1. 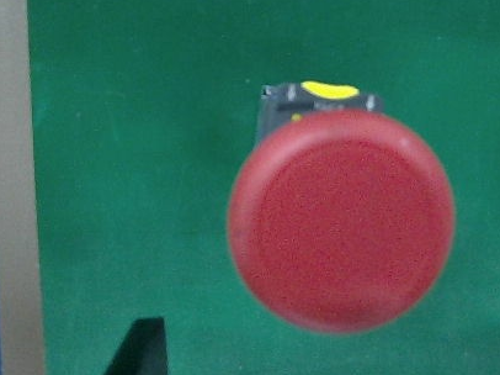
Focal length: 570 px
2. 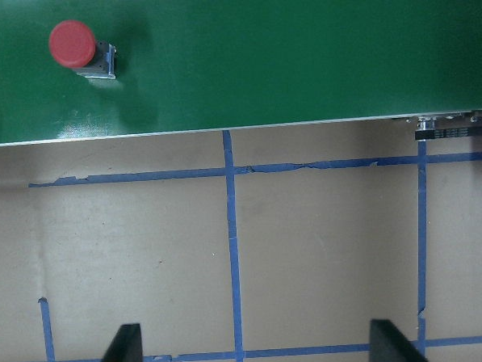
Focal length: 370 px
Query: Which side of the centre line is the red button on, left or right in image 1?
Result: Right
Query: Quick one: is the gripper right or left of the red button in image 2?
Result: Right
